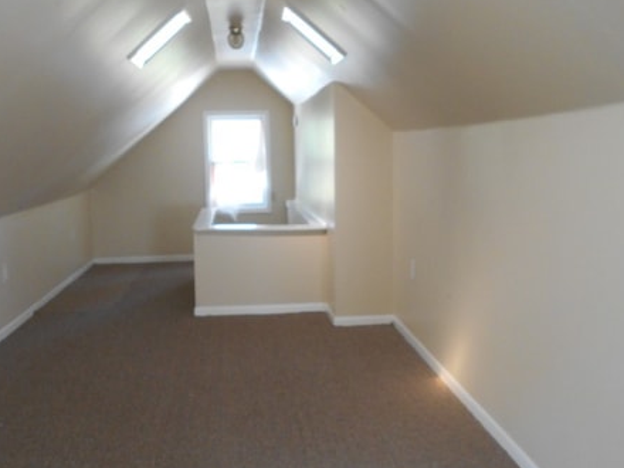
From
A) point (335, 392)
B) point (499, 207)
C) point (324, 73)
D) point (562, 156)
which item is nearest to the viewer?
point (562, 156)

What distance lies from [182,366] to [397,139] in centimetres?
206

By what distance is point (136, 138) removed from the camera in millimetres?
6430

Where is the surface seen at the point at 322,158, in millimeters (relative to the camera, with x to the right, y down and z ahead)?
(80, -592, 5152)

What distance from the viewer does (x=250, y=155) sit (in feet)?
25.2

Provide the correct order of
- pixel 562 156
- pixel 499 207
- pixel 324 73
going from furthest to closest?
pixel 324 73 → pixel 499 207 → pixel 562 156

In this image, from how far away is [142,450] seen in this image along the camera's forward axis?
2.73 m

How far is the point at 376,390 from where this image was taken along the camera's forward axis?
3.43m

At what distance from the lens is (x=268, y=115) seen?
7580 millimetres

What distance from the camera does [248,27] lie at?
4784 millimetres

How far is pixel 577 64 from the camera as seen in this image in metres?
1.91

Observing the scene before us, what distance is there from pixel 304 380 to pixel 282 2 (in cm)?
212

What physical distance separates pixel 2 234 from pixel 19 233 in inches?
14.5

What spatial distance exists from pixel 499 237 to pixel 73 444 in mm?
2048

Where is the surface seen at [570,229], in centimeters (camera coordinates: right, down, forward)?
(86, -2, 223)

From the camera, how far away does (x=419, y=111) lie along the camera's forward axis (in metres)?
3.63

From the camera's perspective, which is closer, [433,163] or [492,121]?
[492,121]

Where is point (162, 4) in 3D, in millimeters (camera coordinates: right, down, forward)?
(-751, -1146, 3280)

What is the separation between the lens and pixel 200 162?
7533 mm

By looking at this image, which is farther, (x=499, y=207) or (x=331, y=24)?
(x=331, y=24)

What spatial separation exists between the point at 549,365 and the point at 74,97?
2.53m

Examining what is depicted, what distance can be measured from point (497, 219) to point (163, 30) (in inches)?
88.1

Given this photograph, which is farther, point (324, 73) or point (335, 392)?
point (324, 73)
